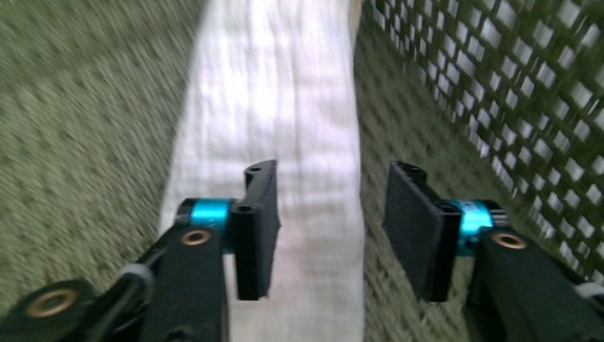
How far is the cloth at (278, 107) from where the picture was taken? (in cm) Answer: Depth: 16.6 cm.
The basket wall at (513, 86) — depth? (in cm) Answer: Approximately 13.6 cm.
I want to know how far the point at (328, 73) is from the camera. (in cm) Answer: 17.0 cm or so.
